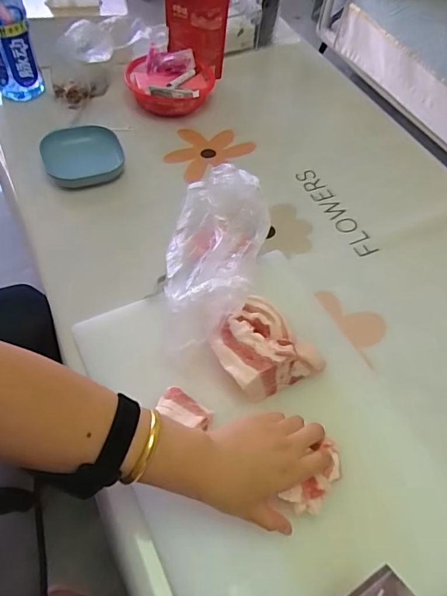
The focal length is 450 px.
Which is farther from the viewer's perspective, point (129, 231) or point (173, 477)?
point (129, 231)

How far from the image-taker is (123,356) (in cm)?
57.4

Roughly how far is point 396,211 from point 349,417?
1.298 ft

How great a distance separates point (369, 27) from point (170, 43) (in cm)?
91.7

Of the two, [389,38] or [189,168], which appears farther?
[389,38]

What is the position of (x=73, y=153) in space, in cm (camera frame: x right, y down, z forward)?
(-26.4, -25.4, 79.0)

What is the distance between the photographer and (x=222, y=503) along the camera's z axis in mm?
395

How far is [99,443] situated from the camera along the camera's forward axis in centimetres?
34.4

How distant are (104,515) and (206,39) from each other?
90.2 centimetres

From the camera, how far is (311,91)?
97.1cm

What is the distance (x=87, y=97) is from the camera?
89.7 cm

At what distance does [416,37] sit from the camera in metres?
1.404

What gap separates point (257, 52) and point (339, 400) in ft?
2.938

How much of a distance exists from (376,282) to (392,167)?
0.941ft

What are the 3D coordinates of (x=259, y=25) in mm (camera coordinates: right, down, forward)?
(85, -637, 1047)

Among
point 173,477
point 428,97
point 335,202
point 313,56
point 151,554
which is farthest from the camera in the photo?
point 428,97

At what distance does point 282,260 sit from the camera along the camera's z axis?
685 mm

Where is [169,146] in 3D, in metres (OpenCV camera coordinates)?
(-0.102, -0.287, 0.849)

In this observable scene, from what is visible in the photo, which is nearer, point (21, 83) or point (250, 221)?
point (250, 221)

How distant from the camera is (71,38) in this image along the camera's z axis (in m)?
0.789

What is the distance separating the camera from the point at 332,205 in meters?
0.785

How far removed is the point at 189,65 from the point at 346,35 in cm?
94.6

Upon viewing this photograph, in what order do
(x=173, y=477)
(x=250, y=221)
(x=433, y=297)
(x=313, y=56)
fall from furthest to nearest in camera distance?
1. (x=313, y=56)
2. (x=433, y=297)
3. (x=250, y=221)
4. (x=173, y=477)
